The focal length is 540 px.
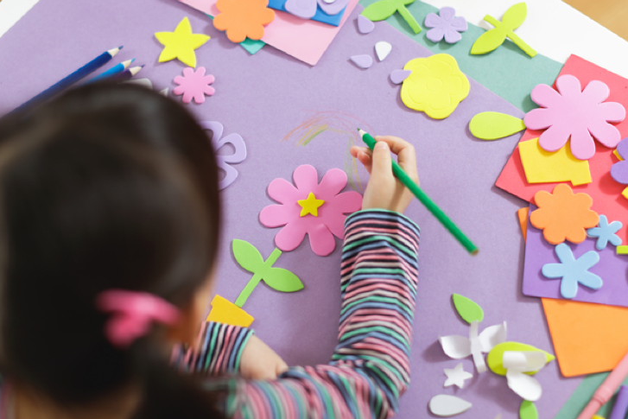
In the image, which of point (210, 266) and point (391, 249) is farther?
point (391, 249)

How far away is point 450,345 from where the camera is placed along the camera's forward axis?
21.4 inches

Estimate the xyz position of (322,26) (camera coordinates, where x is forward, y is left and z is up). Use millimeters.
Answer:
(677, -11, 228)

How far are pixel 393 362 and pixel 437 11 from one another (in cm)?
43

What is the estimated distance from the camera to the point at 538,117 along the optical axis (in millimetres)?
609

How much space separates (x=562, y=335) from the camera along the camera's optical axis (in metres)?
0.54

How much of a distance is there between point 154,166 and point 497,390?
41cm

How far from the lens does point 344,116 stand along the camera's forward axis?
0.64 metres

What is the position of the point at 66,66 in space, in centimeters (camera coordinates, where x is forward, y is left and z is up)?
(69, 31, 18)

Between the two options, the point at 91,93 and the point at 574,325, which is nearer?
the point at 91,93

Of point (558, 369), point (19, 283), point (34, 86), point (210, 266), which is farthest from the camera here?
point (34, 86)

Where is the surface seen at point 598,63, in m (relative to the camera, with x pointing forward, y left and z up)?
(0.64, -0.33, 0.17)

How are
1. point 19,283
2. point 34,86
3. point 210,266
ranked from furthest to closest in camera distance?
point 34,86 > point 210,266 > point 19,283

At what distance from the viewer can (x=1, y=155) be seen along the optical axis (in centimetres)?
29

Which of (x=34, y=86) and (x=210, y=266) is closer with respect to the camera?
(x=210, y=266)

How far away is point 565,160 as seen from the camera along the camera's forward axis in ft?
1.94

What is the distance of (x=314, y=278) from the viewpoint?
0.58 m

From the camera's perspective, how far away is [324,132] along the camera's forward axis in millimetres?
634

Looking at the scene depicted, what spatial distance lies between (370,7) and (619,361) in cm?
49

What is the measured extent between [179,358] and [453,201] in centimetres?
33

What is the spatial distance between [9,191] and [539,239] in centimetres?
49

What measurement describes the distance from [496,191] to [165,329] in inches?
16.4

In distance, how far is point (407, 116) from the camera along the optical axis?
24.9 inches
